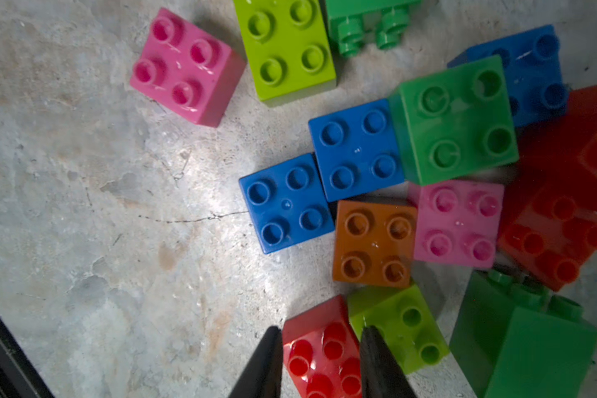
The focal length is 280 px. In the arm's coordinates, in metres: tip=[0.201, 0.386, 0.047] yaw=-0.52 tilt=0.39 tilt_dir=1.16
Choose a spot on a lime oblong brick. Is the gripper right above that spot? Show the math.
Lime oblong brick: at (279, 18)
Where the gripper would land: (320, 288)
Offset right in the image ~ -0.015 m
Offset up in the image ~ 0.105 m
Image right, in the arm's axes = (cos(yaw), sin(yaw)) = (cos(-0.52), sin(-0.52)) = (0.868, -0.497)
Image up, in the arm's axes = (-sin(yaw), cos(yaw)) = (0.497, 0.868)
Move = offset right * image right + offset up * image up = -0.015 * (0.868, -0.497) + 0.105 * (0.497, 0.868) = (0.039, 0.099) m
Target = tip + move = (0.201, 0.386) + (0.039, 0.099) = (0.240, 0.485) m
Length of the move = sqrt(0.039**2 + 0.099**2) = 0.106 m
Lined up (within 0.02 m)? 0.106 >= 0.02, so no
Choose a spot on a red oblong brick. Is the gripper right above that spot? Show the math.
Red oblong brick: at (323, 366)
Where the gripper would land: (320, 288)
Offset right in the image ~ 0.001 m
Offset up in the image ~ -0.025 m
Image right, in the arm's axes = (cos(yaw), sin(yaw)) = (cos(-0.52), sin(-0.52)) = (0.868, -0.497)
Image up, in the arm's axes = (-sin(yaw), cos(yaw)) = (0.497, 0.868)
Move = offset right * image right + offset up * image up = 0.001 * (0.868, -0.497) + (-0.025) * (0.497, 0.868) = (-0.012, -0.022) m
Target = tip + move = (0.201, 0.386) + (-0.012, -0.022) = (0.189, 0.364) m
Length of the move = sqrt((-0.012)**2 + (-0.022)**2) = 0.025 m
Lined up (within 0.02 m)? 0.025 >= 0.02, so no
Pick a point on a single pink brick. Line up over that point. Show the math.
Single pink brick: at (186, 66)
Where the gripper would land: (320, 288)
Offset right in the image ~ -0.052 m
Offset up in the image ~ 0.090 m
Image right, in the arm's axes = (cos(yaw), sin(yaw)) = (cos(-0.52), sin(-0.52)) = (0.868, -0.497)
Image up, in the arm's axes = (-sin(yaw), cos(yaw)) = (0.497, 0.868)
Move = offset right * image right + offset up * image up = -0.052 * (0.868, -0.497) + 0.090 * (0.497, 0.868) = (0.000, 0.104) m
Target = tip + move = (0.201, 0.386) + (0.000, 0.104) = (0.201, 0.490) m
Length of the move = sqrt(0.000**2 + 0.104**2) = 0.104 m
Lined up before moving (within 0.02 m)? 0.104 >= 0.02, so no
